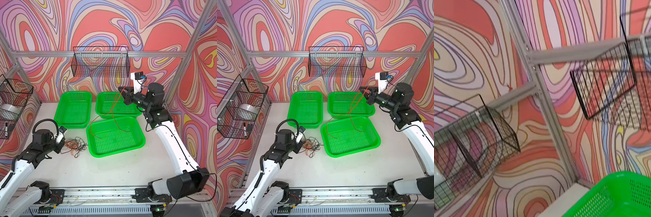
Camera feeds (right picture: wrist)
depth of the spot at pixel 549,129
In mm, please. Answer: 939 mm
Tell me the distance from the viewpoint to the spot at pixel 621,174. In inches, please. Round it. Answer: 28 in
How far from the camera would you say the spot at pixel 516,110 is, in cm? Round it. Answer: 87 cm
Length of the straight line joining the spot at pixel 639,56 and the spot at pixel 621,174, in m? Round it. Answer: 0.34 m
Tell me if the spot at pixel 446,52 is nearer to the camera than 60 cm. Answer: no
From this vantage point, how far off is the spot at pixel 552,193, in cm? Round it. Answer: 96 cm
